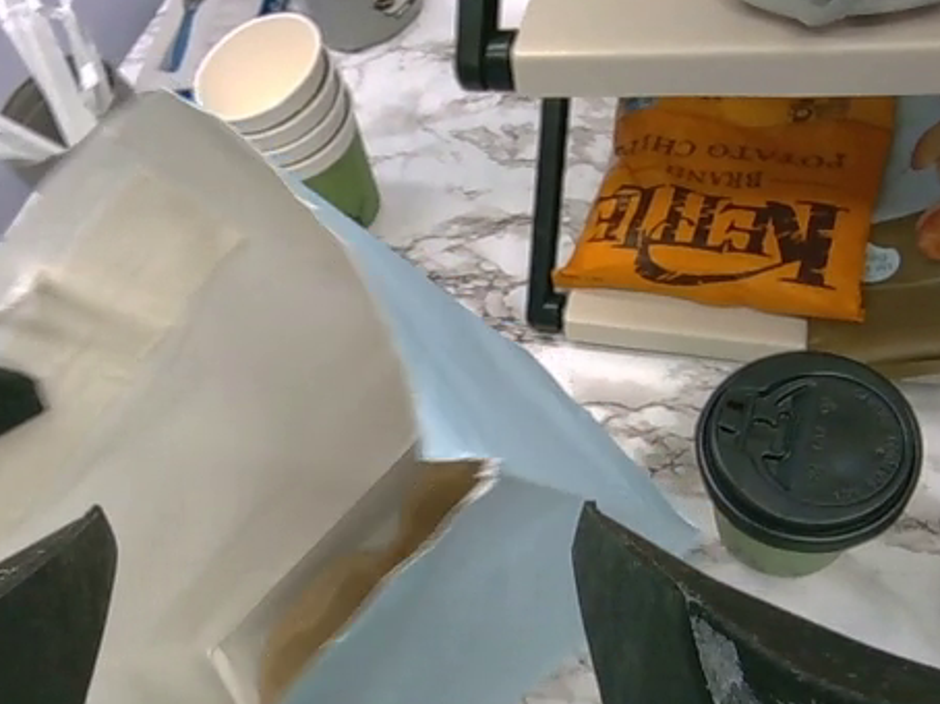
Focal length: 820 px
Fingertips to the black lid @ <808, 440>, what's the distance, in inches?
10.7 in
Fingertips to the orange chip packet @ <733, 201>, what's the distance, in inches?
16.2 in
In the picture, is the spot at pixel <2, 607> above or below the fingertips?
below
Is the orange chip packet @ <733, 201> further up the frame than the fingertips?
yes
